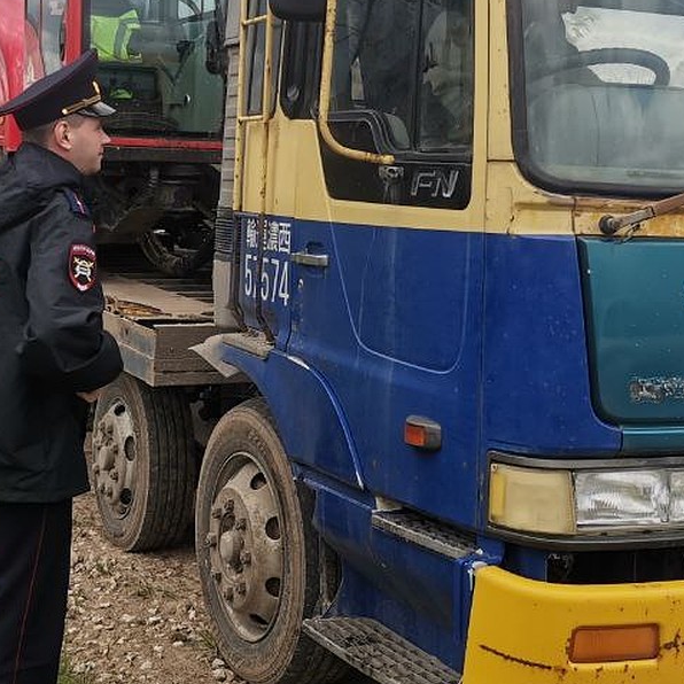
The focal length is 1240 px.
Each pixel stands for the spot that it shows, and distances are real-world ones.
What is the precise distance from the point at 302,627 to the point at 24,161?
1645 mm

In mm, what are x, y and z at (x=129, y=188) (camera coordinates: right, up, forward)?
(-1294, 935, 7529)

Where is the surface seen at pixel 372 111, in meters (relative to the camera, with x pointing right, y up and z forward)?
(0.09, 0.67, 3.53)

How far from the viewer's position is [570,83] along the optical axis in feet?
9.82

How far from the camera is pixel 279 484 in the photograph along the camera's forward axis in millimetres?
4196

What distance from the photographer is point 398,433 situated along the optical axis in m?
3.36

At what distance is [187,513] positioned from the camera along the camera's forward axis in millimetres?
5715

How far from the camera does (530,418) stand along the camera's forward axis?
2.91 metres

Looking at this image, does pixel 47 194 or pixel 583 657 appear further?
pixel 47 194

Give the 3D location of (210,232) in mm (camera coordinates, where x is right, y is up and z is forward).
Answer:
(-821, 688, 7742)

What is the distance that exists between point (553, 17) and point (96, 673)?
286cm

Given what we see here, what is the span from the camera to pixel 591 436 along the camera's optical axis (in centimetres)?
286

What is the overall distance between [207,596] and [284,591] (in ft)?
2.11

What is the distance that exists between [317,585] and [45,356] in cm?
125

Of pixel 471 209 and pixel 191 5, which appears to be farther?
pixel 191 5

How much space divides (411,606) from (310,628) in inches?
17.5

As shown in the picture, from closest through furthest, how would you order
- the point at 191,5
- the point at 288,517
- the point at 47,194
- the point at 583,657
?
the point at 583,657 → the point at 47,194 → the point at 288,517 → the point at 191,5

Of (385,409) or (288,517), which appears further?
(288,517)

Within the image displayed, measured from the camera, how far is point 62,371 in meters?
3.27

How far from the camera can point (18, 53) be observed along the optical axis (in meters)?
8.92

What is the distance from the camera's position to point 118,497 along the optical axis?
6010 millimetres

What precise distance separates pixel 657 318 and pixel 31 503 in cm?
174

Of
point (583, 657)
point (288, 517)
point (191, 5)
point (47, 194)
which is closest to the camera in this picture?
point (583, 657)
